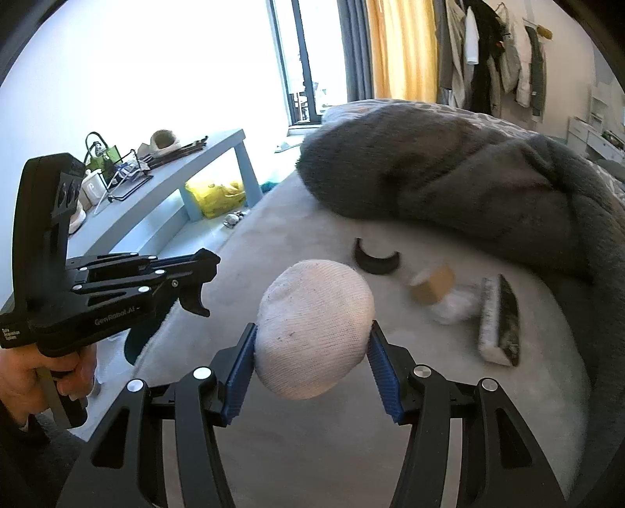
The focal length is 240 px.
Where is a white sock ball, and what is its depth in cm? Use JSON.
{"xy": [315, 313], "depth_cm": 10.2}
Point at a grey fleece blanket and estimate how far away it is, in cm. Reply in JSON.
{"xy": [489, 194], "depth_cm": 18.7}
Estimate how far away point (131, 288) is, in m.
0.106
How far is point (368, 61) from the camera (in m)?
1.223
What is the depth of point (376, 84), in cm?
132.4
